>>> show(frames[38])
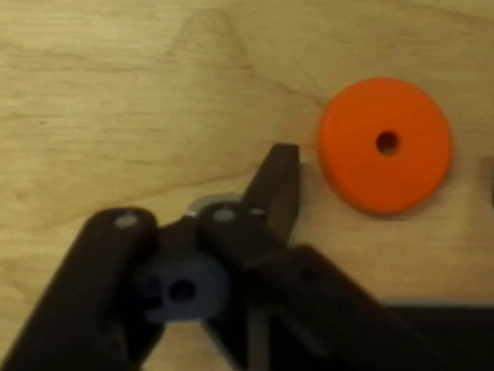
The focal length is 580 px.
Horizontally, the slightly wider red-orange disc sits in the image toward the right.
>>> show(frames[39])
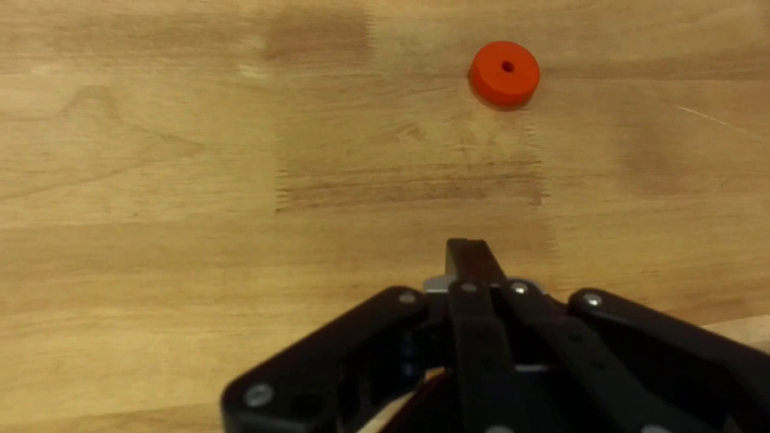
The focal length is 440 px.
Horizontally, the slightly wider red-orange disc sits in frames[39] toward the right.
